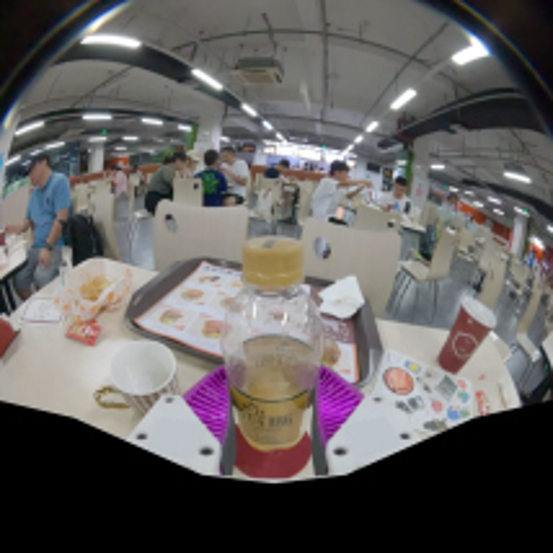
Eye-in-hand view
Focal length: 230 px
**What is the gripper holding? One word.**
Bottle

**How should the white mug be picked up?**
Gently, by its handle

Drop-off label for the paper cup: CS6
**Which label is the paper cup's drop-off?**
CS6

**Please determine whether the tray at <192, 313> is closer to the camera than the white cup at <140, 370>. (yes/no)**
no

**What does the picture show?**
A gripper holds a plastic bottle over a table with a tray, a mug and a paper cup in a busy dining area with people seated in the background.

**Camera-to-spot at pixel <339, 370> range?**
11.6 inches

